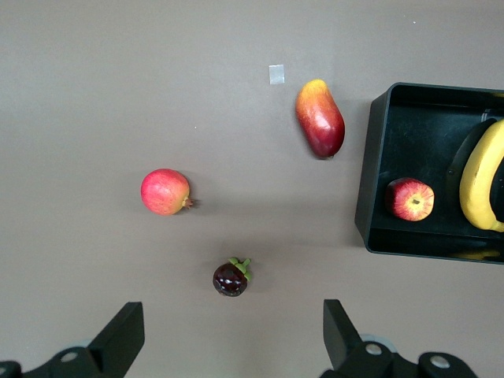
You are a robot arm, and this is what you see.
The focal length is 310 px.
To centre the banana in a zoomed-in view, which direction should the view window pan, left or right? right
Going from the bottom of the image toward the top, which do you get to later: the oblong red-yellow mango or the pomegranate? the oblong red-yellow mango
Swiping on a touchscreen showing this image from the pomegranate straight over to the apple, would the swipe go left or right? right
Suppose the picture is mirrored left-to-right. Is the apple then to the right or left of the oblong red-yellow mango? left
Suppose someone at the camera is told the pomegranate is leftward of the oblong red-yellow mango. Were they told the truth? yes
